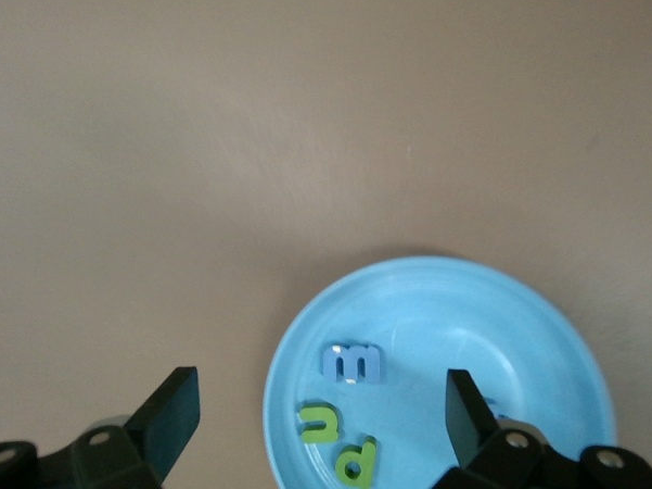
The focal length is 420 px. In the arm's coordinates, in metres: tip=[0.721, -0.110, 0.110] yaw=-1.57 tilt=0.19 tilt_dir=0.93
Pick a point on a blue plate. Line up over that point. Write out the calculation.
Blue plate: pixel (427, 315)
Where the gripper would land: (358, 334)
Offset right in the picture ~ 0.044 m
Offset up in the picture ~ 0.013 m
Picture right, in the arm's axes = (cos(yaw), sin(yaw)) = (cos(-1.57), sin(-1.57)) = (0.001, -1.000)
Picture up, in the arm's axes = (-sin(yaw), cos(yaw)) = (1.000, 0.001)
Move = offset right * picture right + offset up * picture up = 0.044 * (0.001, -1.000) + 0.013 * (1.000, 0.001) = (0.013, -0.044) m
New position = tip + move = (0.721, -0.110) + (0.013, -0.044) = (0.734, -0.154) m
Distance to move = sqrt(0.013**2 + (-0.044)**2) = 0.046 m
Lined up to begin with (within 0.02 m)? 0.046 >= 0.02, so no
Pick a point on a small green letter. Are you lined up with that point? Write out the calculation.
Small green letter: pixel (356, 461)
Where the gripper would land: (358, 334)
Offset right in the picture ~ -0.002 m
Offset up in the picture ~ -0.080 m
Picture right, in the arm's axes = (cos(yaw), sin(yaw)) = (cos(-1.57), sin(-1.57)) = (0.001, -1.000)
Picture up, in the arm's axes = (-sin(yaw), cos(yaw)) = (1.000, 0.001)
Move = offset right * picture right + offset up * picture up = -0.002 * (0.001, -1.000) + (-0.080) * (1.000, 0.001) = (-0.080, 0.002) m
New position = tip + move = (0.721, -0.110) + (-0.080, 0.002) = (0.641, -0.108) m
Distance to move = sqrt((-0.080)**2 + 0.002**2) = 0.080 m
Lined up (within 0.02 m)? 0.080 >= 0.02, so no
